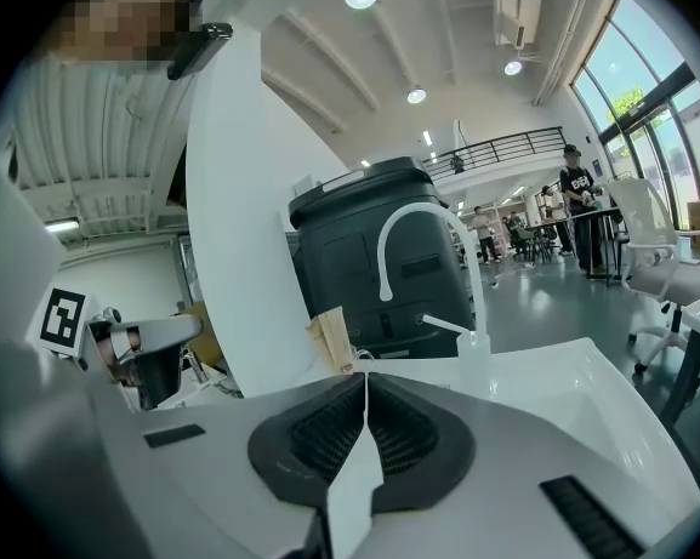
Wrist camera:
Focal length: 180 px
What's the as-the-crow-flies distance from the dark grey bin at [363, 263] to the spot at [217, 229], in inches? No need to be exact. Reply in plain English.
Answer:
distance from the dark grey bin at [363, 263] to the spot at [217, 229] is roughly 16 in
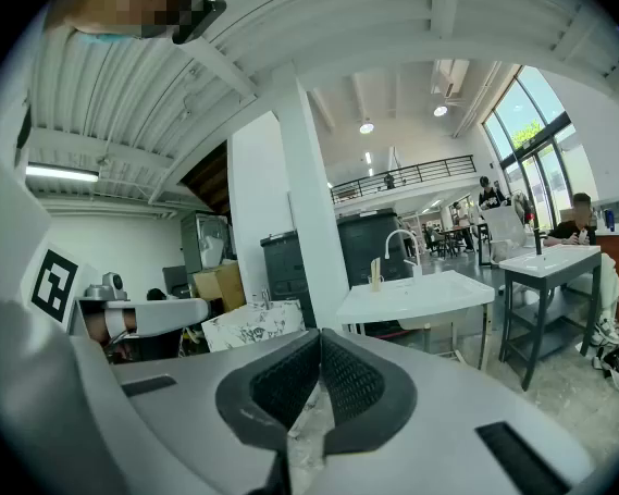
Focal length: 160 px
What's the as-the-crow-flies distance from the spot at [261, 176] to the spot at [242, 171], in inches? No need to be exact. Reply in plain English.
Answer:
distance from the spot at [261, 176] to the spot at [242, 171] is roughly 14 in
